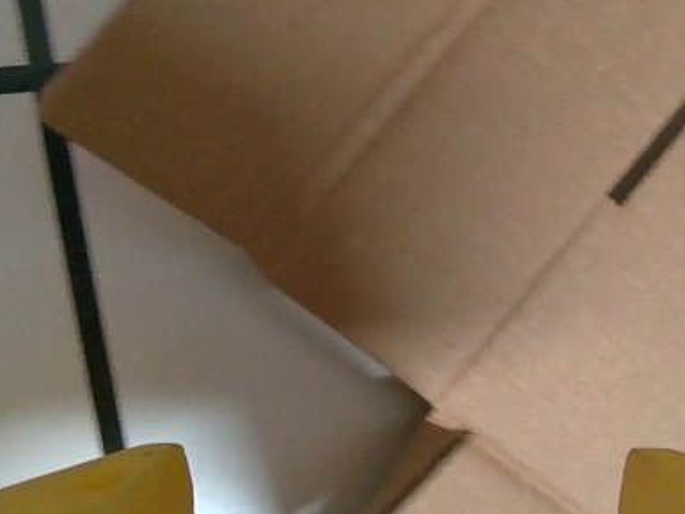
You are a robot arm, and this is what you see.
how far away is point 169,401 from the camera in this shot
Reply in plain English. Point 169,401 has a depth from the camera of 0.120 m.
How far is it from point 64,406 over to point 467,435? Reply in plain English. distance from point 64,406 to point 467,435 is roughly 0.072 m
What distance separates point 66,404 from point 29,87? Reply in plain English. Point 29,87 lies at a distance from point 66,404 of about 0.050 m.
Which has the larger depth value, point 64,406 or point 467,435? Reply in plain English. For point 64,406 versus point 467,435, the deeper object is point 467,435.
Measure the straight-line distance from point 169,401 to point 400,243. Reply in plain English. A straight line from point 169,401 to point 400,243 would be 0.047 m long.
